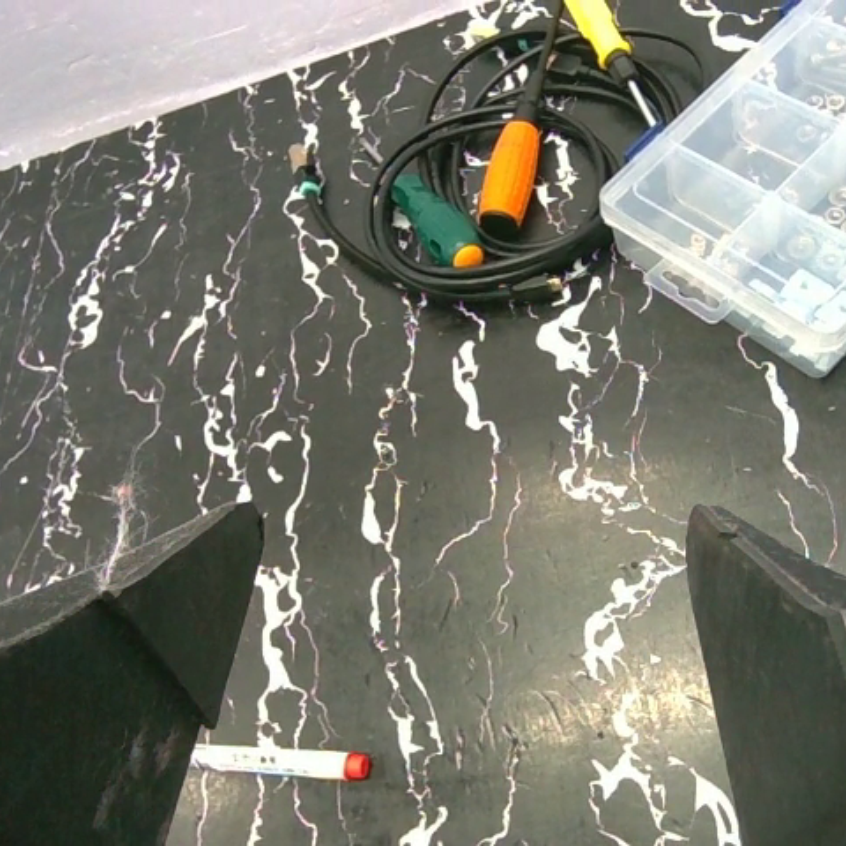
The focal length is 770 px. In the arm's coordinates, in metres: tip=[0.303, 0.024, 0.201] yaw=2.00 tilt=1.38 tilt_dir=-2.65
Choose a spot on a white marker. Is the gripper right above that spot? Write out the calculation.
White marker: at (233, 758)
Going straight down, the gripper lands at: (613, 687)
Offset right in the image: about -0.163 m
Offset up in the image: about -0.022 m
Image right, in the arm's axes = (cos(yaw), sin(yaw)) = (cos(2.00), sin(2.00)) = (-0.416, 0.909)
Image up, in the arm's axes = (-sin(yaw), cos(yaw)) = (-0.909, -0.416)
Move = offset right * image right + offset up * image up = -0.163 * (-0.416, 0.909) + (-0.022) * (-0.909, -0.416) = (0.088, -0.139) m
Target = tip + move = (0.303, 0.024) + (0.088, -0.139) = (0.391, -0.115) m
Distance to move = sqrt(0.088^2 + (-0.139)^2) = 0.165 m
Lined up (within 0.02 m)? 0.165 >= 0.02, so no
